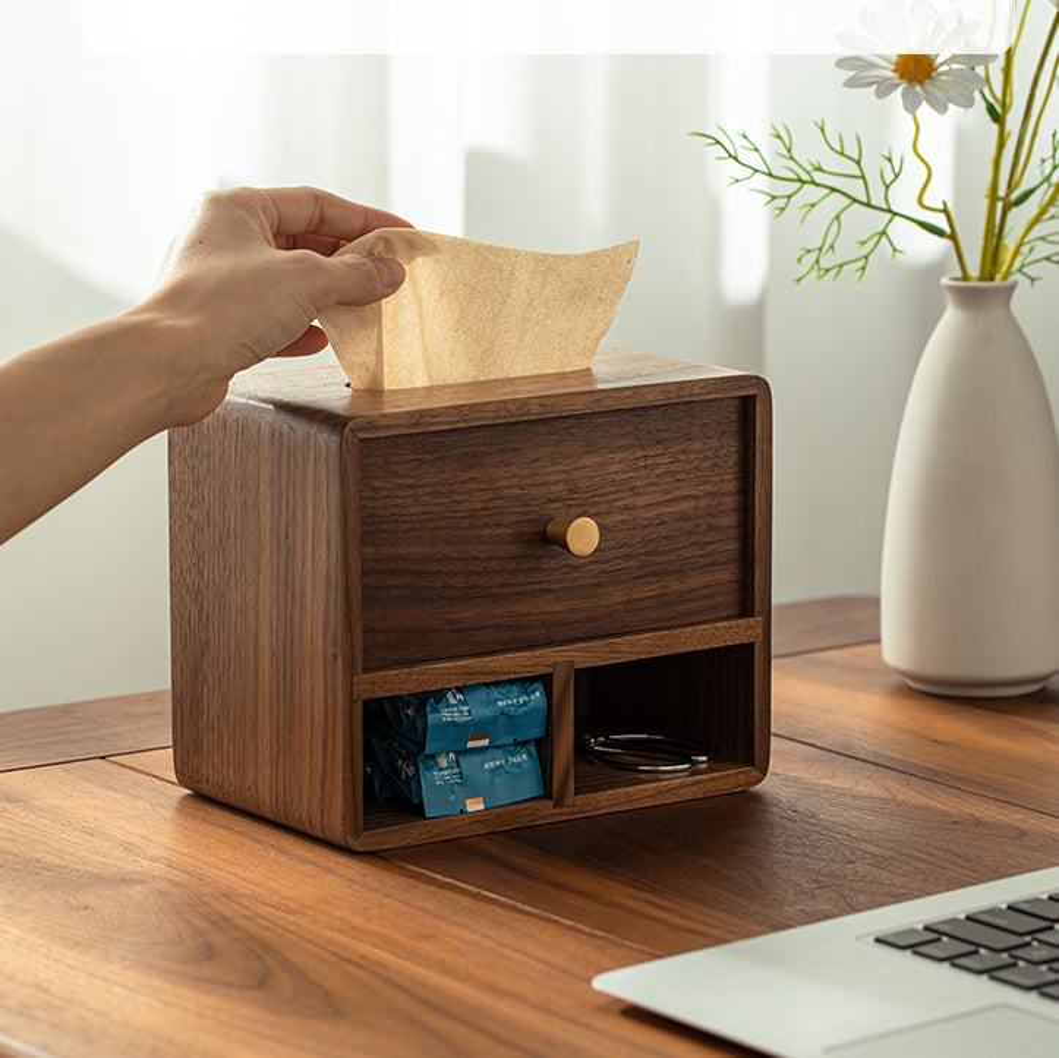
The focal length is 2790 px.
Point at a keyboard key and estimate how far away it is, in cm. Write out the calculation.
Location: (977, 934)
Edge pixels: (927, 923), (1023, 944)
Size in pixels = √((1023 - 927)² + (944 - 923)²) = 98 px
Physical size ≈ 3.4 cm
Distance from the camera = focal length × physical size / size in pixels = 2790 × 3.4 / 98 = 96.8 cm
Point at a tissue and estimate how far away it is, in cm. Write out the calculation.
Location: (475, 312)
Edge pixels: (325, 330), (624, 289)
Size in pixels = √((624 - 325)² + (330 - 289)²) = 302 px
Physical size ≈ 12.4 cm
Distance from the camera = focal length × physical size / size in pixels = 2790 × 12.4 / 302 = 114.6 cm
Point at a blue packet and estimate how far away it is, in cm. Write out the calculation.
Location: (469, 715)
Edge pixels: (366, 705), (547, 709)
Size in pixels = √((547 - 366)² + (709 - 705)²) = 181 px
Physical size ≈ 7.3 cm
Distance from the camera = focal length × physical size / size in pixels = 2790 × 7.3 / 181 = 112.5 cm
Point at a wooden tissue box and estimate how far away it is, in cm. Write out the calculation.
Location: (469, 581)
Edge pixels: (175, 616), (768, 545)
Size in pixels = √((768 - 175)² + (616 - 545)²) = 597 px
Physical size ≈ 24.4 cm
Distance from the camera = focal length × physical size / size in pixels = 2790 × 24.4 / 597 = 114.0 cm
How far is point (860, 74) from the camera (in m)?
1.298
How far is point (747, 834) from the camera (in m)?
1.128
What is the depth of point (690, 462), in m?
1.177
